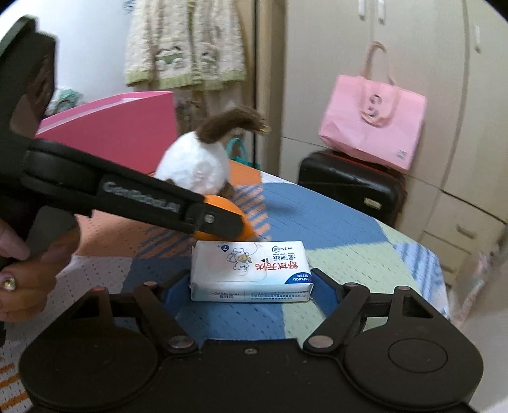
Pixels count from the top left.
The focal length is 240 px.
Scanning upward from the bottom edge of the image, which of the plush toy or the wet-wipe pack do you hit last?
the plush toy
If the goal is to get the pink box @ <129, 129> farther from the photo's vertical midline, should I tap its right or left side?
right
